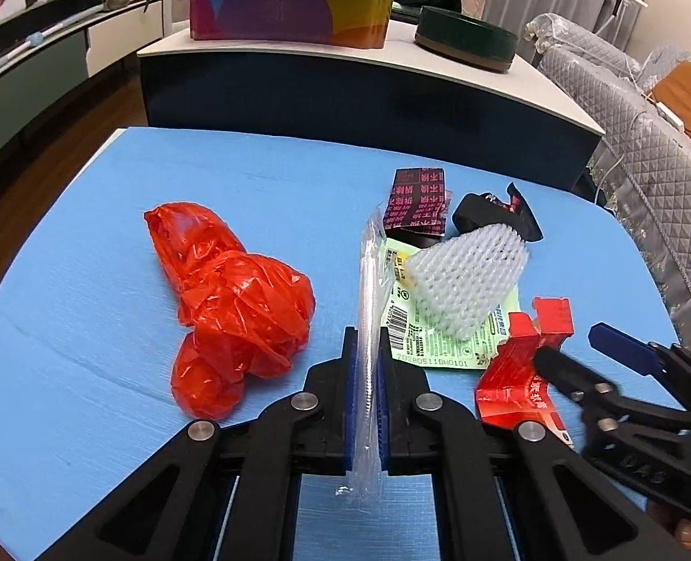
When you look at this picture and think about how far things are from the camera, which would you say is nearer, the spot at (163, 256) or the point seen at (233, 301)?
point seen at (233, 301)
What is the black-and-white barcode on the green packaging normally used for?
It is normally scanned to identify a product, for example at a checkout.
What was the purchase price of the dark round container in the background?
The photo cannot show that.
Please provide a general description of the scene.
A black gripper holds a clear, thin plastic item above a blue surface on which a knotted red plastic bag and various pieces of packaging are lying. Behind the surface stands a dark unit with a pale top, which supports a colorful item and a dark round container. Quilted, silvery-grey furniture is visible at the right.
